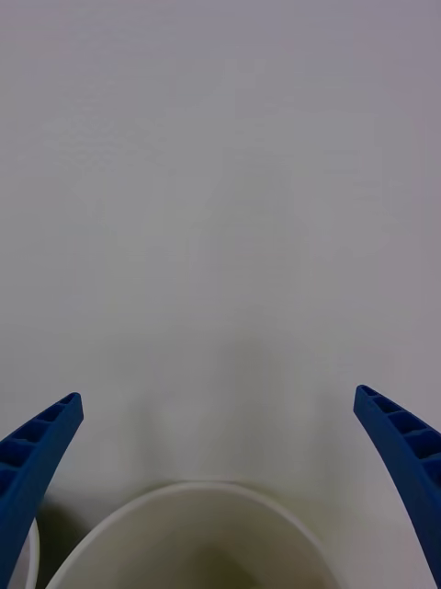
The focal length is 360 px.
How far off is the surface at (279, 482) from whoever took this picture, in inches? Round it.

11 in or so.

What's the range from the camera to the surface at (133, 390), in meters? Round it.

Close to 0.27 m.

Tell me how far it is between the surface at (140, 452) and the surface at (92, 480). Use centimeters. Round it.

6 cm or so.

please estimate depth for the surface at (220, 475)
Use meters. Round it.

0.29 m.

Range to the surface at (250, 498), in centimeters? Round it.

Its depth is about 27 cm.

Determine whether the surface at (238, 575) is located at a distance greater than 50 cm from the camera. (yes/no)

no

